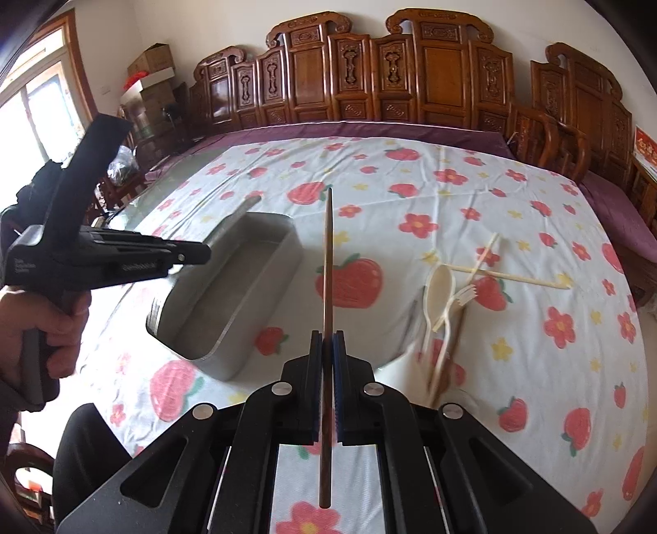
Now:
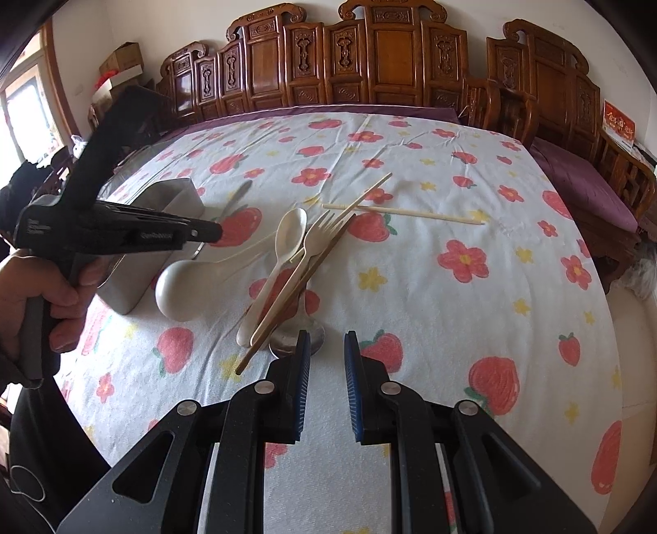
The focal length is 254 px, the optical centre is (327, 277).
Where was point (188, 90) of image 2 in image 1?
[224, 96]
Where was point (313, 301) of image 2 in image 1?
[459, 373]
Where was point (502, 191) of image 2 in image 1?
[575, 248]
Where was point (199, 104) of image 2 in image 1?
[237, 112]
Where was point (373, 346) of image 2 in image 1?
[509, 411]
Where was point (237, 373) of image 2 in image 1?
hidden
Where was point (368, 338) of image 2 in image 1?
[505, 404]
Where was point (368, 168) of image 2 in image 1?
[469, 220]
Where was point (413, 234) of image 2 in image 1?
[524, 302]
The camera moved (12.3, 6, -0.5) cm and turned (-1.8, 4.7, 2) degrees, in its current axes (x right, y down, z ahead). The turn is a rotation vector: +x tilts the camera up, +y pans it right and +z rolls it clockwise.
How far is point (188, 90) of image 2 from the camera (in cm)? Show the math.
Same point in image 1: (224, 96)
Lens distortion: too large to triangulate
Estimated depth ≈ 121.4 cm
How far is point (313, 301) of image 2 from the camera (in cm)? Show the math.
Same point in image 1: (459, 373)
Lens distortion: too large to triangulate
Estimated depth ≈ 22.0 cm
